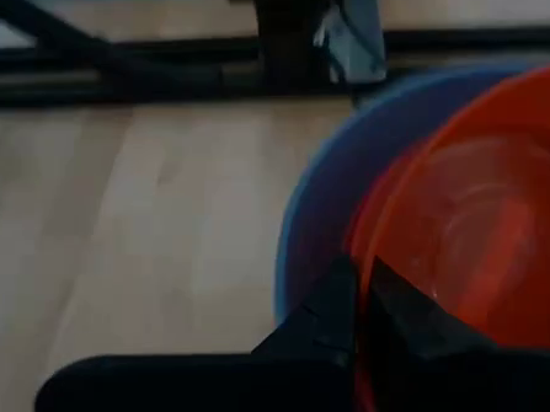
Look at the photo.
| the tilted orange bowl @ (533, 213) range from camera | 13.8 cm |
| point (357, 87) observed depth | 35.8 cm |
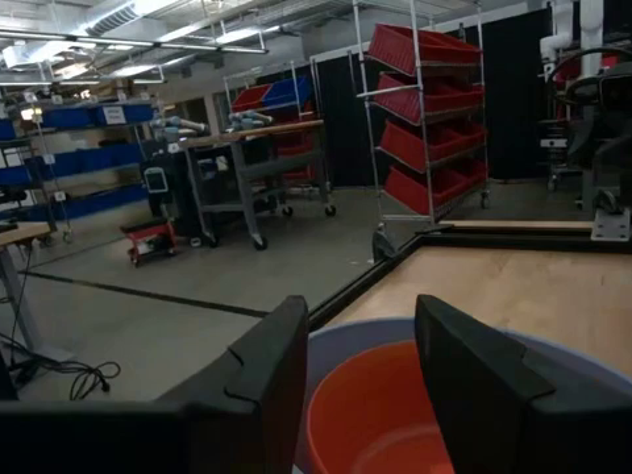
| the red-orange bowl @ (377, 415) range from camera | 20.5 cm |
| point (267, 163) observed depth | 379.0 cm |
